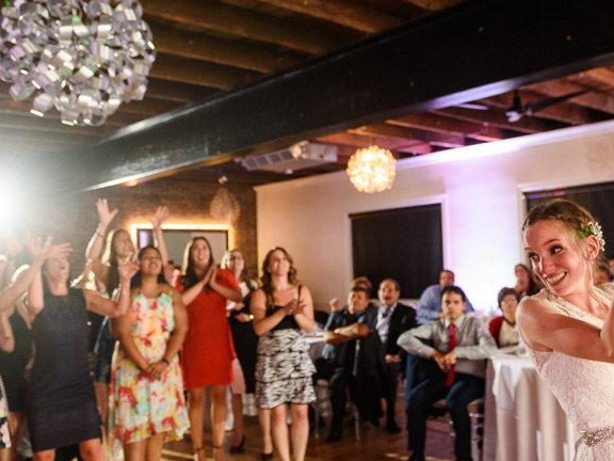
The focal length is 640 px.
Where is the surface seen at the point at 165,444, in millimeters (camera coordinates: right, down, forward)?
(-1308, 1985, 5986)

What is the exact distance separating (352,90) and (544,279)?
252 cm

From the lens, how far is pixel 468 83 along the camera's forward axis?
10.7 feet

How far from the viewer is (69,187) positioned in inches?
276

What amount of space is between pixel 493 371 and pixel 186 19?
3.24 m

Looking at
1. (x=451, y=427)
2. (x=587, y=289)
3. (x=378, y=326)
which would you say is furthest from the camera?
(x=378, y=326)

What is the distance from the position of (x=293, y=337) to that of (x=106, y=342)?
5.01 feet

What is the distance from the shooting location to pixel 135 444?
4364 mm

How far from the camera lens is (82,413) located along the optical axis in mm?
3701

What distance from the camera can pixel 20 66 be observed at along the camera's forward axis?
245cm

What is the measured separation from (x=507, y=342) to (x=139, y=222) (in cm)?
721

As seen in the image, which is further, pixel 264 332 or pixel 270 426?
pixel 270 426

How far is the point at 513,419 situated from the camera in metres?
4.59

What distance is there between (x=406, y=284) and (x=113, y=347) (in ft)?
18.8

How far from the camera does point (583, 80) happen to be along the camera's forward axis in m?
6.23

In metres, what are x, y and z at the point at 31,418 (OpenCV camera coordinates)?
(-1.53, 1.04, 3.59)

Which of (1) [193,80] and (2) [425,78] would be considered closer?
(2) [425,78]

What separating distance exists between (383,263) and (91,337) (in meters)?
5.48

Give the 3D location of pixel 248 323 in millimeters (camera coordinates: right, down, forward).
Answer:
(-537, 867, 5965)

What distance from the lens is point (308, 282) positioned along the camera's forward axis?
1161 cm

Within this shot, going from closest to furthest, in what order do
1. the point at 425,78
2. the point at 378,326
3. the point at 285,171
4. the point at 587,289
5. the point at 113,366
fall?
the point at 587,289 < the point at 425,78 < the point at 113,366 < the point at 378,326 < the point at 285,171

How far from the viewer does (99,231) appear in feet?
14.3

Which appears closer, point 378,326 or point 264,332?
point 264,332
